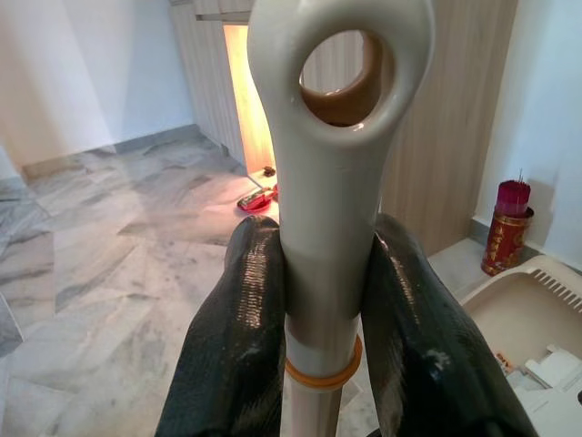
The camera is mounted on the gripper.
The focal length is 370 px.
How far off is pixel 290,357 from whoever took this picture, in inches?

Around 4.0 in

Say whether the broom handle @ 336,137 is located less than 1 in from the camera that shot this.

No

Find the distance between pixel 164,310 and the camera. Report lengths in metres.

Around 1.142 m

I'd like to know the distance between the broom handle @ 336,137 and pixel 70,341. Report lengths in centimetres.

Around 125.8 cm

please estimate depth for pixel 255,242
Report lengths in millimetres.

Around 81 mm

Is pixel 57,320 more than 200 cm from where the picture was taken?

No

